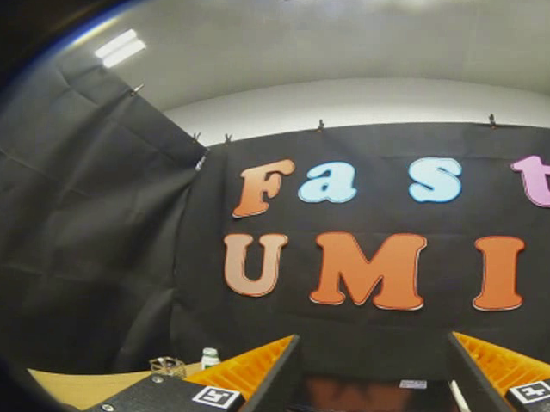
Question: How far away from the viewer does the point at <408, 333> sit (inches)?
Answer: 26.9

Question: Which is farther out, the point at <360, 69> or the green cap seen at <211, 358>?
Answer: point at <360, 69>

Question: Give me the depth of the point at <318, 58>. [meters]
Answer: 2.283

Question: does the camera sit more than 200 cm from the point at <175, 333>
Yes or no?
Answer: no

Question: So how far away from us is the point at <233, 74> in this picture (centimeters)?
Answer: 259.7

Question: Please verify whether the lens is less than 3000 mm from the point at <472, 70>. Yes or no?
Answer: yes

